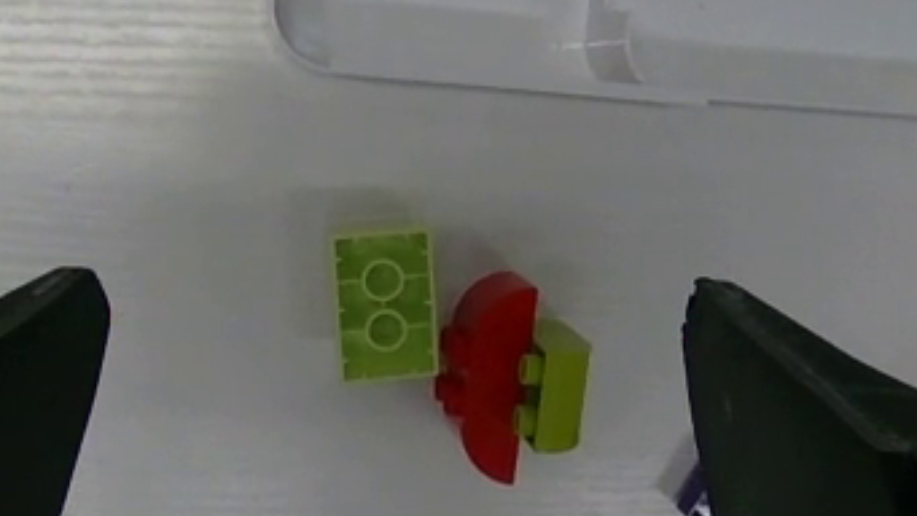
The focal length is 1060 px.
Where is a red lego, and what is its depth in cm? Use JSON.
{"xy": [488, 374], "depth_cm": 32.5}
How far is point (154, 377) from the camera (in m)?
0.34
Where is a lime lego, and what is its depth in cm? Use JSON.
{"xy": [380, 302], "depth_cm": 33.0}
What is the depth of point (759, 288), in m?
0.37
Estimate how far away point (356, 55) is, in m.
0.34
